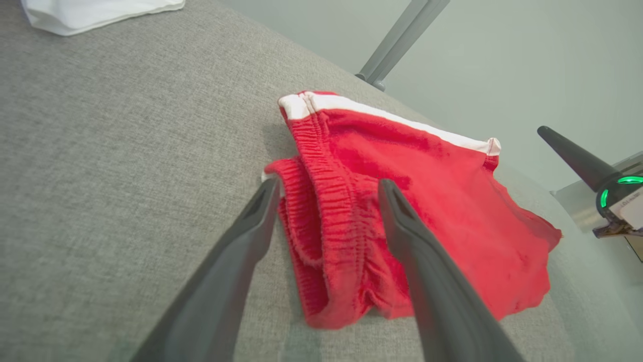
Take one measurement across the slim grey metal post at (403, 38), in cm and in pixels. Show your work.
True size ≈ 6.4 cm
Edges: (391, 29), (412, 45)
Size in the image = √((412 - 391)² + (45 - 29)²) = 26 px
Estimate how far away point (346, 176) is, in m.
0.130
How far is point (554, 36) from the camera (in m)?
0.546
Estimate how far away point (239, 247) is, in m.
0.071
